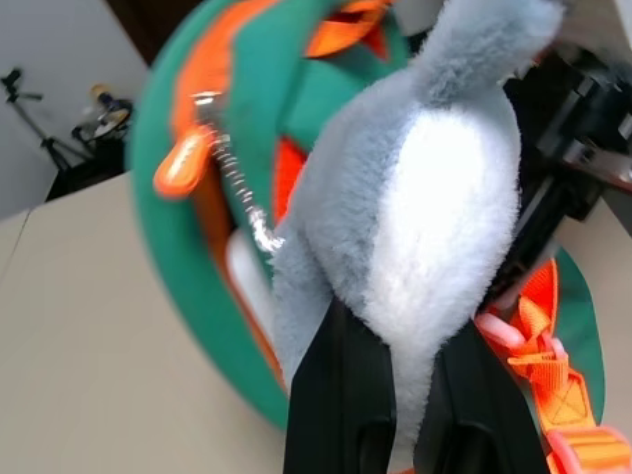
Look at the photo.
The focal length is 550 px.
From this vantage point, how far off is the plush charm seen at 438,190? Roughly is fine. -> 4in
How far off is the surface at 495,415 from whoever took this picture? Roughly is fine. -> 3in
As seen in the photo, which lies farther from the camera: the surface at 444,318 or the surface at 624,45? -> the surface at 624,45
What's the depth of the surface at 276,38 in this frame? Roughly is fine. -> 8in
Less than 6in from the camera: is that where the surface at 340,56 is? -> no
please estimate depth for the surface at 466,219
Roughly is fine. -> 4in
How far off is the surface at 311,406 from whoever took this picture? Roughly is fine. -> 3in
